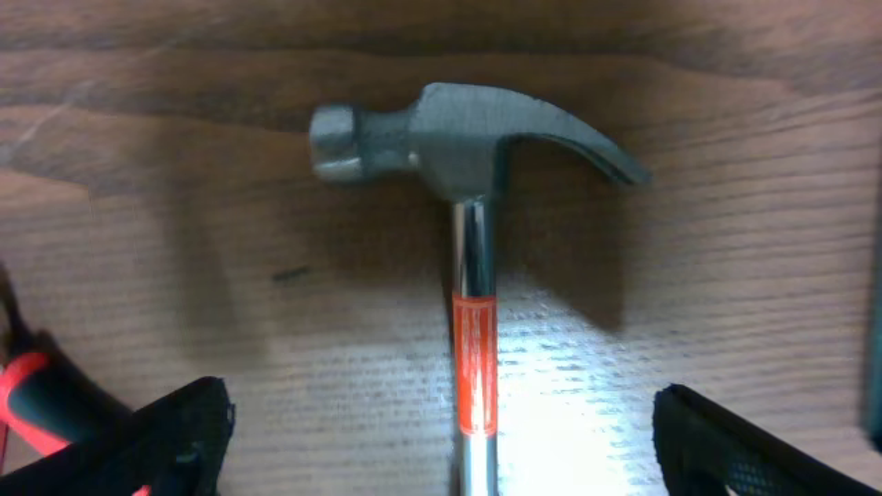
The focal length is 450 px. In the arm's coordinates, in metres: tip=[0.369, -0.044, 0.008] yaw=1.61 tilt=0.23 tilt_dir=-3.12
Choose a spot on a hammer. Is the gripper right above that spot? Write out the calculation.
Hammer: pixel (443, 138)
Spot straight below the gripper: (440, 362)
Offset right in the picture ~ 0.000 m
Offset up in the picture ~ 0.055 m
Picture right, in the arm's axes = (cos(yaw), sin(yaw)) = (cos(1.61), sin(1.61)) = (-0.039, 0.999)
Picture up, in the arm's axes = (-sin(yaw), cos(yaw)) = (-0.999, -0.039)
Move = offset right * picture right + offset up * picture up = 0.000 * (-0.039, 0.999) + 0.055 * (-0.999, -0.039) = (-0.055, -0.002) m
New position = tip + move = (0.369, -0.044) + (-0.055, -0.002) = (0.314, -0.046) m
Length of the move = sqrt((-0.055)**2 + (-0.002)**2) = 0.055 m
Lined up (within 0.02 m)? 0.055 >= 0.02, so no
